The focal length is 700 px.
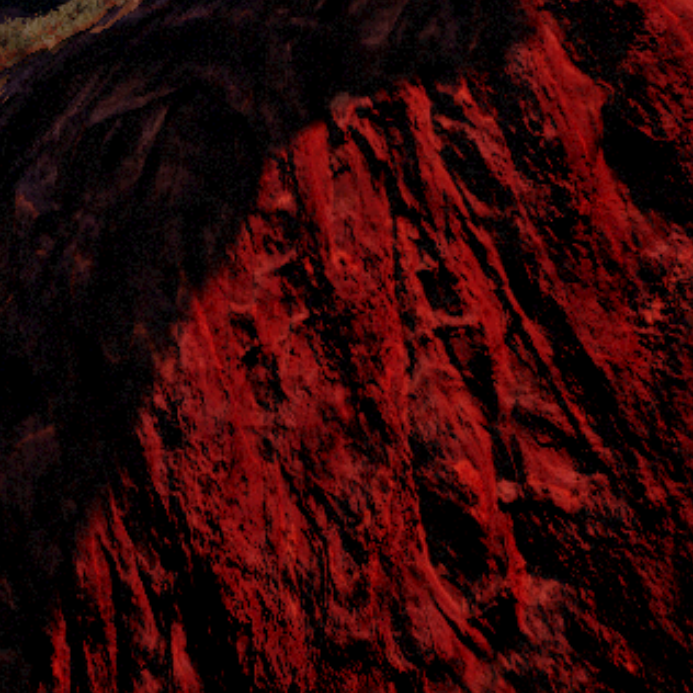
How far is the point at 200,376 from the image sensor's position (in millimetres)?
2499

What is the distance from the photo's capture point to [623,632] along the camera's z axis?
1842 millimetres

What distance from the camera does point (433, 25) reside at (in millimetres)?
2430

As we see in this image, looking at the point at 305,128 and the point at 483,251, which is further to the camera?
the point at 305,128

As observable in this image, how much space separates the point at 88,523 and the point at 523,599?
1.58 metres

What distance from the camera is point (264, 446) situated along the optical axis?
2354 mm

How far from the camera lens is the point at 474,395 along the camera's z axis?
6.97ft

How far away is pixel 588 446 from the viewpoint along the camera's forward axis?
6.47 feet

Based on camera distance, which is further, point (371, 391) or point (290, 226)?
point (290, 226)

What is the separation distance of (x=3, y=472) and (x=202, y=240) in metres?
1.26

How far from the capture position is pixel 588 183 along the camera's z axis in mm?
2121

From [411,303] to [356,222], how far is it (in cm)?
35

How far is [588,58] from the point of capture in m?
2.20

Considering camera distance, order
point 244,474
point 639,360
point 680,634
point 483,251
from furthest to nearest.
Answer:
point 244,474
point 483,251
point 639,360
point 680,634

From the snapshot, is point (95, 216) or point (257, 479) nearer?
point (257, 479)

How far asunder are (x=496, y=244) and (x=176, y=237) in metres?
1.22

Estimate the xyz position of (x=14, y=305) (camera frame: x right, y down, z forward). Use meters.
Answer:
(-1.44, -0.17, 2.97)

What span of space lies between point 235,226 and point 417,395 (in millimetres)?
961

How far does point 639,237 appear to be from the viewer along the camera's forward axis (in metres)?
2.04

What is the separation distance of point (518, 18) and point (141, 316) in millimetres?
1663

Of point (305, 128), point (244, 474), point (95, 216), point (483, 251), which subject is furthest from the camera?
point (95, 216)

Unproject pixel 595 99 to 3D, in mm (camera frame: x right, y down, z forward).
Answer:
(744, -740, 2167)

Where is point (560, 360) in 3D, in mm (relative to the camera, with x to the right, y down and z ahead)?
(610, 43, 2049)
